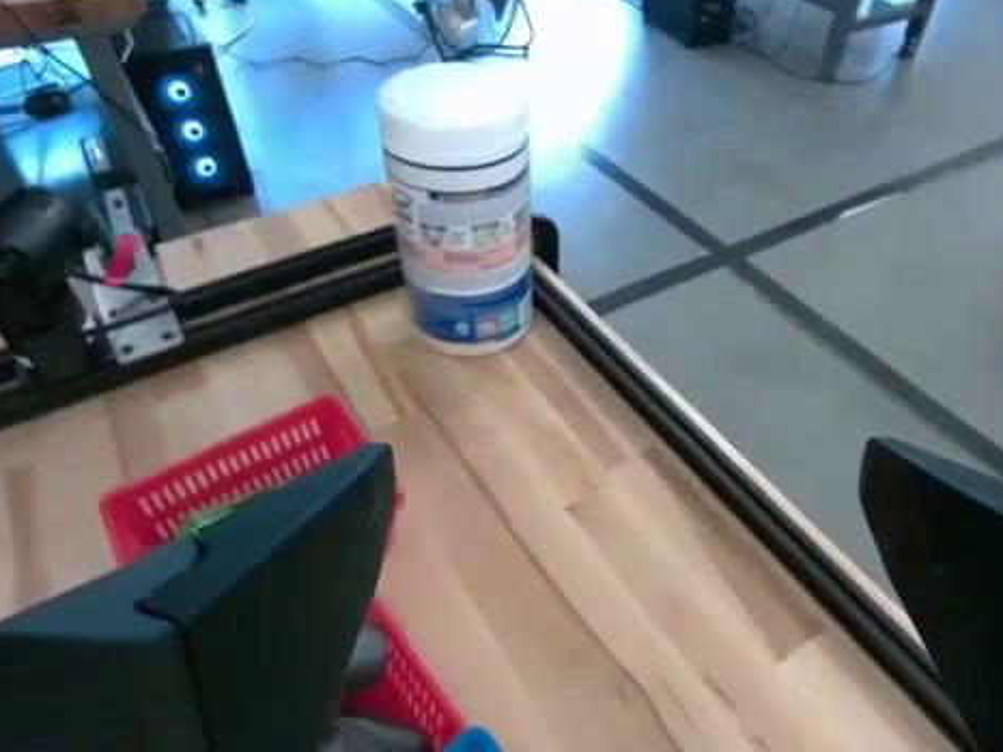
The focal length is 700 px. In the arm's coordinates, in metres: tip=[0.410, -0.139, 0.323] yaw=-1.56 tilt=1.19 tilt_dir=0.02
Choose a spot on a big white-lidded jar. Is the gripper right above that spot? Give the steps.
Big white-lidded jar: pixel (457, 203)
Spot straight below the gripper: below the picture
Gap right in the picture: about -0.096 m
Gap up in the picture: about 0.368 m
Picture right, in the arm's axes = (cos(yaw), sin(yaw)) = (cos(-1.56), sin(-1.56)) = (0.011, -1.000)
Picture up, in the arm's axes = (-sin(yaw), cos(yaw)) = (1.000, 0.011)
Move = gap right * picture right + gap up * picture up = -0.096 * (0.011, -1.000) + 0.368 * (1.000, 0.011) = (0.367, 0.100) m
Goal = tip + move = (0.410, -0.139) + (0.367, 0.100) = (0.777, -0.039) m
Length of the move = sqrt(0.367^2 + 0.100^2) = 0.380 m
Lined up (within 0.02 m)? 0.380 >= 0.02, so no
